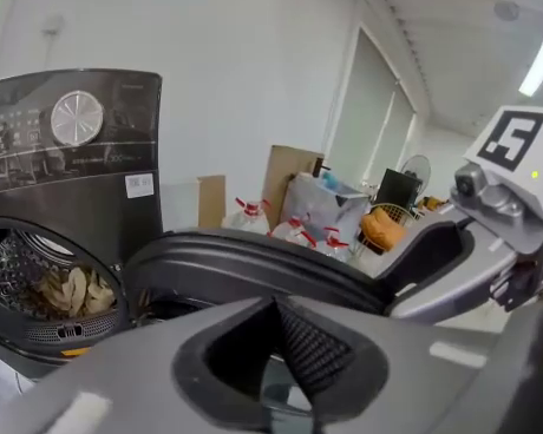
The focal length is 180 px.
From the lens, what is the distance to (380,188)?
1912mm

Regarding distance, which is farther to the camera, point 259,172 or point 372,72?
point 372,72

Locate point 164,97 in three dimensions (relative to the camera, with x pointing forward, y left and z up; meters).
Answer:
(0.677, 0.514, 0.577)

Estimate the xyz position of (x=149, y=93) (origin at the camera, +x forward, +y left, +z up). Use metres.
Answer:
(0.171, 0.156, 0.158)

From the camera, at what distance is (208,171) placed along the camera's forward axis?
1015 mm

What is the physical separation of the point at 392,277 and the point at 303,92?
4.456 ft

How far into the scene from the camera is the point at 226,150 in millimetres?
1016

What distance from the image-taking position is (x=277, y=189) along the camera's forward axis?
4.725ft

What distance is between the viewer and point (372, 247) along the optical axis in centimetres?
199.6

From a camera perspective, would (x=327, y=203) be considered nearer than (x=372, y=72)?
Yes

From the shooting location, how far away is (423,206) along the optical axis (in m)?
3.365

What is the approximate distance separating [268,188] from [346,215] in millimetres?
615

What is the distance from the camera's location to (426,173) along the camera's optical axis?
235.6 centimetres

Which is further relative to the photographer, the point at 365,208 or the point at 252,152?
the point at 365,208

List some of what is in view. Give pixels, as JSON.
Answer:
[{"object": "drum", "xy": [39, 278]}]

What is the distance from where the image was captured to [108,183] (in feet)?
0.601

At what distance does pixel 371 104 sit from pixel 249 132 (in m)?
1.987

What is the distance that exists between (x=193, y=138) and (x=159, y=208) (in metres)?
0.778
